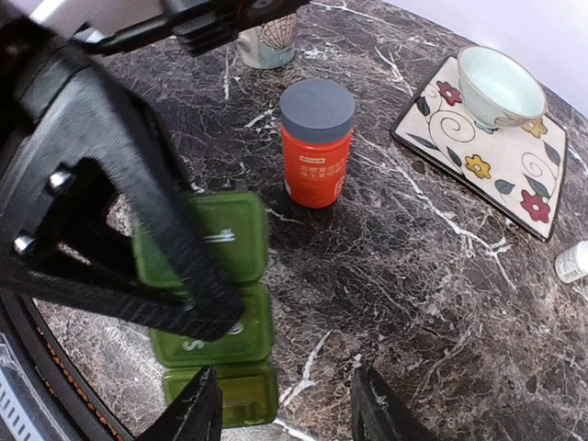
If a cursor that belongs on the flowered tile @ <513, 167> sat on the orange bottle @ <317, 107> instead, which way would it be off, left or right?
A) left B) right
A) left
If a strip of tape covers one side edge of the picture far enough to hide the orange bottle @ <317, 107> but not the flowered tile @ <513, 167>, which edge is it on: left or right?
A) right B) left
B) left
